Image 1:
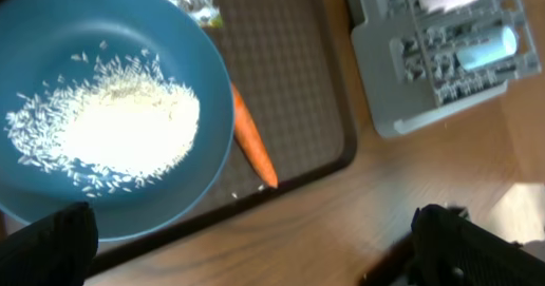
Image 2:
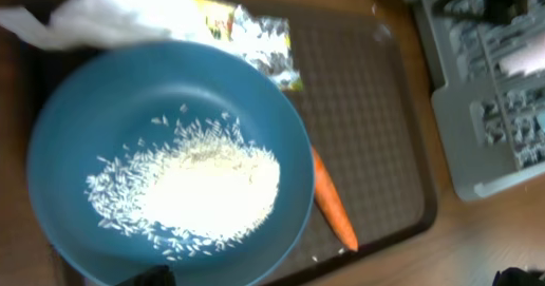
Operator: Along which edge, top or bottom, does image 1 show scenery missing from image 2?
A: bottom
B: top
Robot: A
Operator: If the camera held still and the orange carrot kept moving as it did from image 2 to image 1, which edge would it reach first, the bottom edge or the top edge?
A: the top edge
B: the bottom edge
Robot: A
